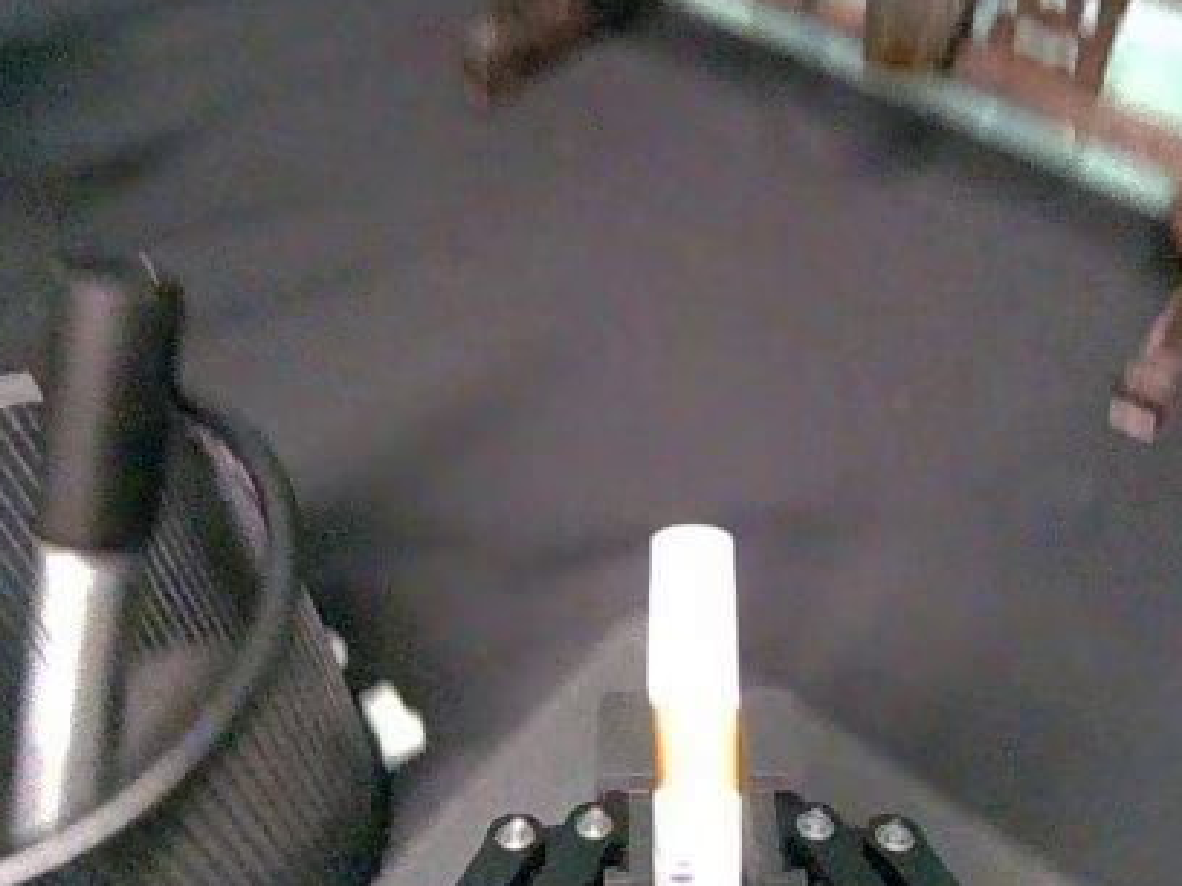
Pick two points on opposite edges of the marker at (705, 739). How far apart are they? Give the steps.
Actual size ~ 1.1 cm
Endpoints: (653, 740), (740, 739)
Size in pixels = sqrt((740 - 653)**2 + (740 - 739)**2) = 87 px
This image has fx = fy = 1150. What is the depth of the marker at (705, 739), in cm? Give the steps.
Distance = focal length * actual size / size in pixels = 1150 * 1.1 / 87 = 14.5 cm
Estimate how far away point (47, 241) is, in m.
0.36
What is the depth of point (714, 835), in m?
0.14
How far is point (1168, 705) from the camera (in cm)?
25.7
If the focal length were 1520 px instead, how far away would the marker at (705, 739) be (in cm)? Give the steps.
Distance = focal length * actual size / size in pixels = 1520 * 1.1 / 87 = 19.2 cm
